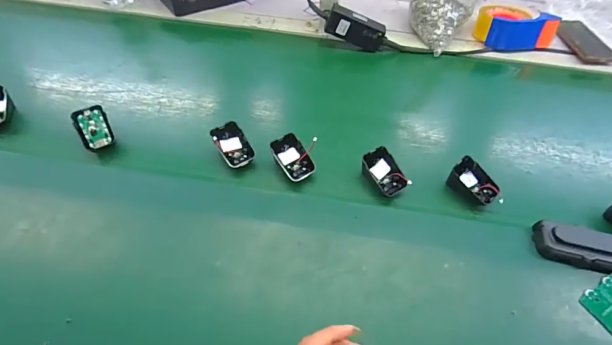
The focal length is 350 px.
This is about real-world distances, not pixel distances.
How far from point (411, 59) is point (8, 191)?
74.3 centimetres

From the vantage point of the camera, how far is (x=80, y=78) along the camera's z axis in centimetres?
66.1

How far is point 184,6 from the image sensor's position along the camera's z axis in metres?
0.771

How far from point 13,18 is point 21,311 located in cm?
73.1

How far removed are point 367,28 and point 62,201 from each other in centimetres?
58.1

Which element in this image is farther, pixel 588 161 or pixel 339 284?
pixel 588 161

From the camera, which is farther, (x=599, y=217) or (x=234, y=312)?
(x=599, y=217)

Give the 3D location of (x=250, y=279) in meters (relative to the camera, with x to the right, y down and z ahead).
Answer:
(-0.065, 0.126, 0.426)

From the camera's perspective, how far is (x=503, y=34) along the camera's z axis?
715 millimetres

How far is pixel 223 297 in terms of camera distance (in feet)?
1.365

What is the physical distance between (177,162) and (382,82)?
1.647ft

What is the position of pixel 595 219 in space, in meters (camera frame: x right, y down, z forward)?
(0.415, 0.068, 0.478)

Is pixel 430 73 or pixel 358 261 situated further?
pixel 430 73

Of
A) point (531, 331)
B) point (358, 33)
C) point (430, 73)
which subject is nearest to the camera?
point (531, 331)

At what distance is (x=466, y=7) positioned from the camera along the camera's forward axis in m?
0.695

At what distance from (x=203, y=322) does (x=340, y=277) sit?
0.161 metres

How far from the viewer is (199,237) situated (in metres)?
0.466

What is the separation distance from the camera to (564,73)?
73.9 centimetres

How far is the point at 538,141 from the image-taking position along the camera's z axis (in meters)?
0.569

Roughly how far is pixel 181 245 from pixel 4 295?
184mm

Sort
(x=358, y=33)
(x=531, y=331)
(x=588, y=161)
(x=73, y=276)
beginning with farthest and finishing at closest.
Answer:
(x=358, y=33), (x=588, y=161), (x=73, y=276), (x=531, y=331)

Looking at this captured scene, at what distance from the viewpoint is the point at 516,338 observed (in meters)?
0.384

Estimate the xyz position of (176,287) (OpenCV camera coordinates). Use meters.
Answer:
(-0.150, 0.134, 0.424)
